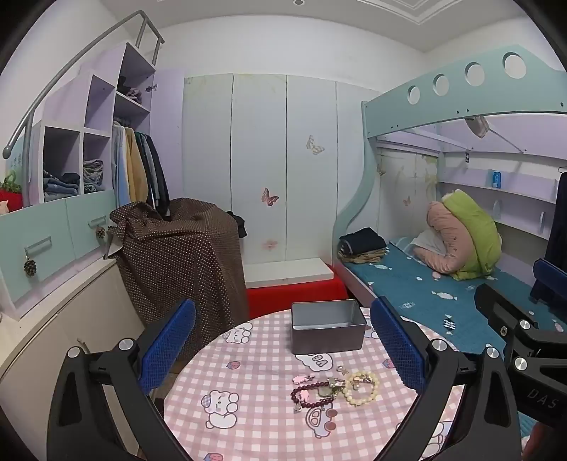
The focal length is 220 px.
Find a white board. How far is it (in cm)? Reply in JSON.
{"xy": [258, 98], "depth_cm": 138.5}
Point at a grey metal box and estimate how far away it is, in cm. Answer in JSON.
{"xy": [314, 322], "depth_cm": 47.9}
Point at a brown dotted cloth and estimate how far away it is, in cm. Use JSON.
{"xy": [190, 255], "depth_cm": 80.9}
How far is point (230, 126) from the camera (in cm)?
141.1
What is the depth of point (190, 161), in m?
1.424
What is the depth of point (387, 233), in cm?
182.1
